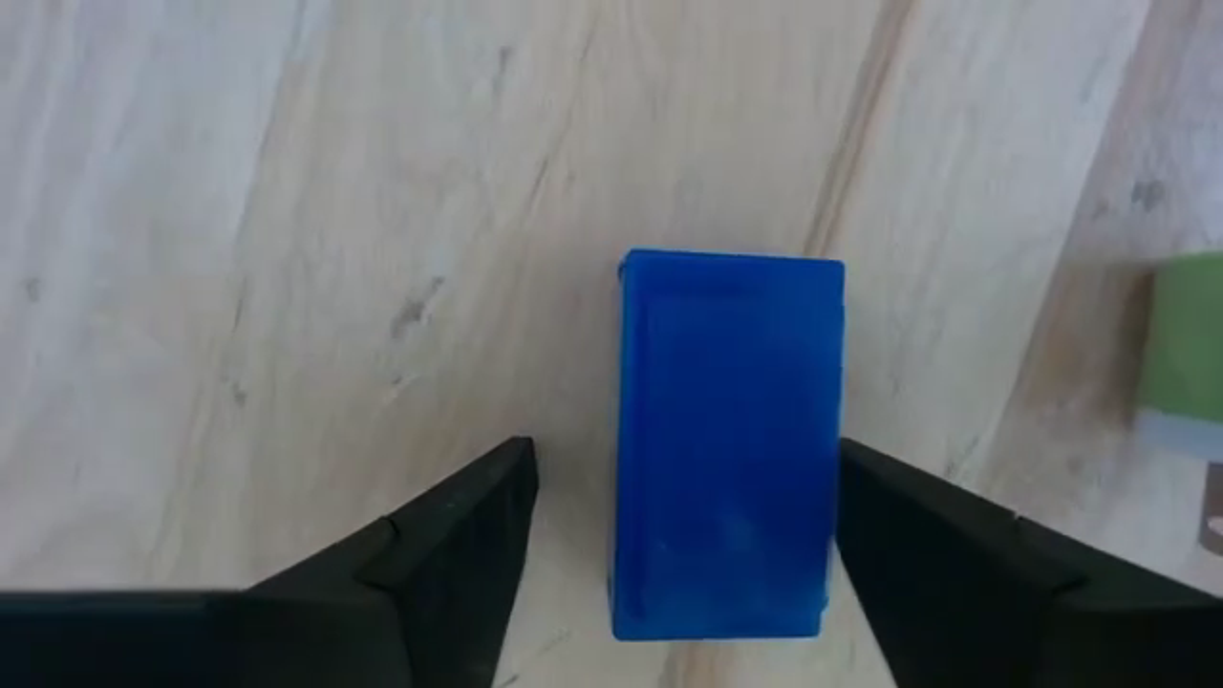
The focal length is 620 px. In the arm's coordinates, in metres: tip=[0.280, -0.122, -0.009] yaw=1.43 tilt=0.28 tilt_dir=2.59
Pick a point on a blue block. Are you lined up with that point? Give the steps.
Blue block: at (729, 444)
Where the gripper would land: (673, 457)
Error right in the picture ≈ 0.005 m
Error up in the picture ≈ 0.008 m
Picture right, in the arm's axes = (cos(yaw), sin(yaw)) = (cos(1.43), sin(1.43)) = (0.140, 0.990)
Picture up, in the arm's axes = (-sin(yaw), cos(yaw)) = (-0.990, 0.140)
Move = error right × picture right + error up × picture up = 0.005 × (0.140, 0.990) + 0.008 × (-0.990, 0.140) = (-0.007, 0.006) m
Goal = tip + move = (0.280, -0.122) + (-0.007, 0.006) = (0.273, -0.116) m
Length of the move = √((-0.007)² + 0.006²) = 0.009 m
Lined up (within 0.02 m)? 0.009 < 0.02, so yes
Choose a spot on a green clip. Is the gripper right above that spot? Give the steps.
Green clip: at (1191, 354)
Where the gripper would land: (673, 457)
Error right in the picture ≈ 0.087 m
Error up in the picture ≈ 0.018 m
Picture right, in the arm's axes = (cos(yaw), sin(yaw)) = (cos(1.43), sin(1.43)) = (0.140, 0.990)
Picture up, in the arm's axes = (-sin(yaw), cos(yaw)) = (-0.990, 0.140)
Move = error right × picture right + error up × picture up = 0.087 × (0.140, 0.990) + 0.018 × (-0.990, 0.140) = (-0.006, 0.089) m
Goal = tip + move = (0.280, -0.122) + (-0.006, 0.089) = (0.274, -0.033) m
Length of the move = √((-0.006)² + 0.089²) = 0.089 m
Lined up (within 0.02 m)? 0.089 ≥ 0.02, so no
